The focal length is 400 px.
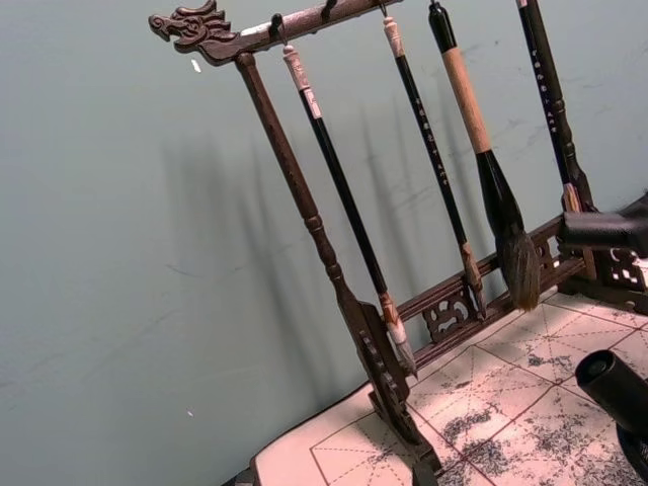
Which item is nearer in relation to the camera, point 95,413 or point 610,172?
point 95,413

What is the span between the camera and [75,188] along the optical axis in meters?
0.414

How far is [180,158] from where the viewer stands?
0.441 metres

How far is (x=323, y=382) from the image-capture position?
526mm

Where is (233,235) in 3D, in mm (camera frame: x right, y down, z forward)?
(-108, -2, 468)

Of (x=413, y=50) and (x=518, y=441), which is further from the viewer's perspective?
(x=413, y=50)

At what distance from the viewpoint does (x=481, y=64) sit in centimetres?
53.2

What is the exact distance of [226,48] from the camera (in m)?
0.310

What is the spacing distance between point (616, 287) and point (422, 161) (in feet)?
0.855

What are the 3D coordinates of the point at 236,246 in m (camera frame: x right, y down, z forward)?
(-0.105, 0.011, 0.471)

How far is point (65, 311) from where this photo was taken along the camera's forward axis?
1.393ft

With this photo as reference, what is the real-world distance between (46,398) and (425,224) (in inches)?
19.24

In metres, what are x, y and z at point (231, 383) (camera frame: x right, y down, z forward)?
(-0.116, 0.180, 0.489)

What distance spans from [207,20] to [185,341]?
339 mm

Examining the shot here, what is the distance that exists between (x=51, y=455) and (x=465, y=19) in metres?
0.719

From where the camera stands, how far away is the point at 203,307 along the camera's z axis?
1.536ft

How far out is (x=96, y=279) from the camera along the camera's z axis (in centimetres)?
43.0

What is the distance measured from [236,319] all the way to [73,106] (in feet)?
0.946

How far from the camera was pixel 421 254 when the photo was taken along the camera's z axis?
0.534 meters

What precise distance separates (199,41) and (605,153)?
62.1 centimetres
